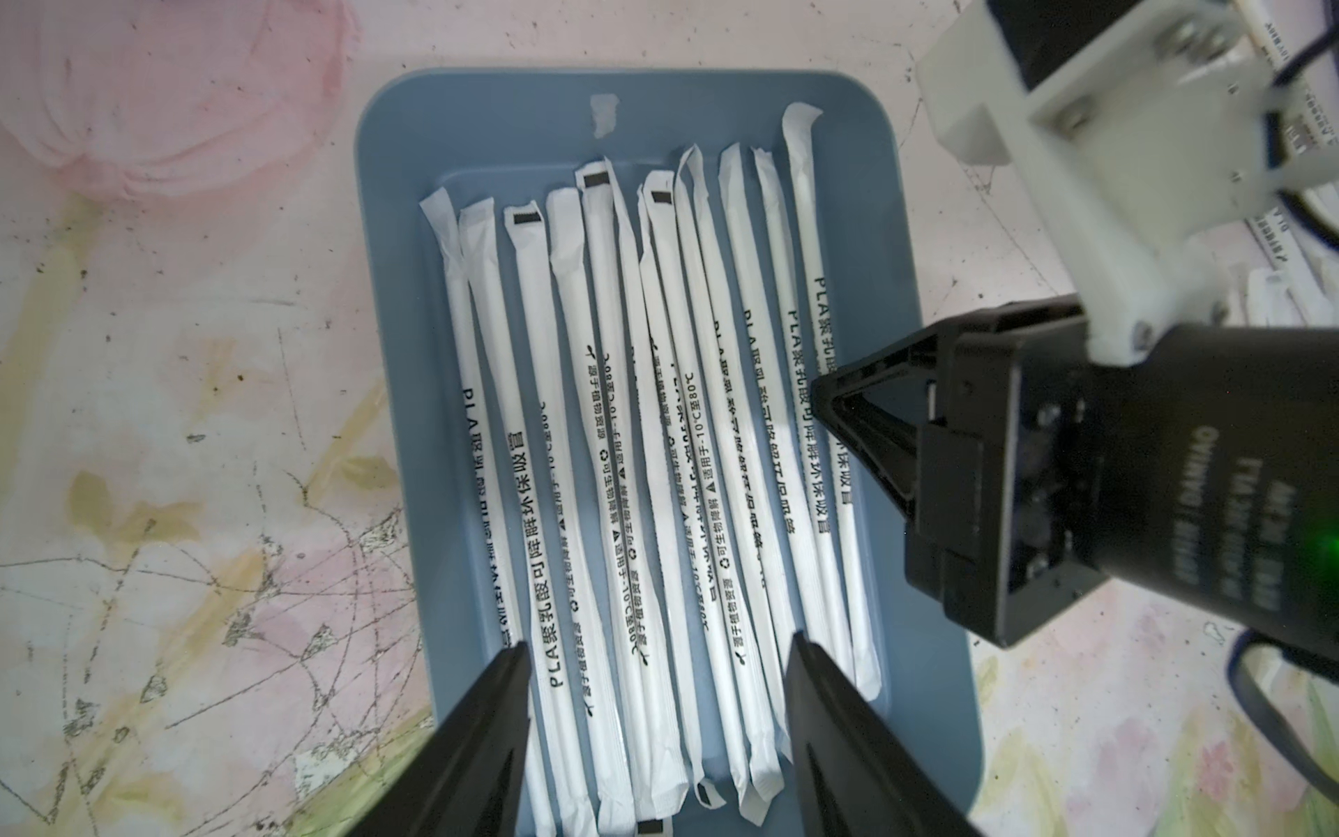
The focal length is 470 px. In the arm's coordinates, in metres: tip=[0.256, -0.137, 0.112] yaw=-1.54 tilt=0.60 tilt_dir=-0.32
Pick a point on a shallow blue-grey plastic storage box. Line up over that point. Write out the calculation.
Shallow blue-grey plastic storage box: pixel (476, 132)
Spot straight below the gripper: (611, 573)
Error right in the image ≈ -0.051 m
Error up in the image ≈ 0.147 m
Image right, in the arm's axes = (cos(yaw), sin(yaw)) = (cos(-1.54), sin(-1.54)) = (0.031, -1.000)
Image up, in the arm's axes = (-sin(yaw), cos(yaw)) = (1.000, 0.031)
Move = error right × image right + error up × image up = -0.051 × (0.031, -1.000) + 0.147 × (1.000, 0.031) = (0.145, 0.056) m
New position = tip + move = (0.256, -0.137) + (0.145, 0.056) = (0.401, -0.081) m
Distance to move = √(0.145² + 0.056²) = 0.155 m
Lined up before moving (within 0.02 m)? 0.155 ≥ 0.02, so no
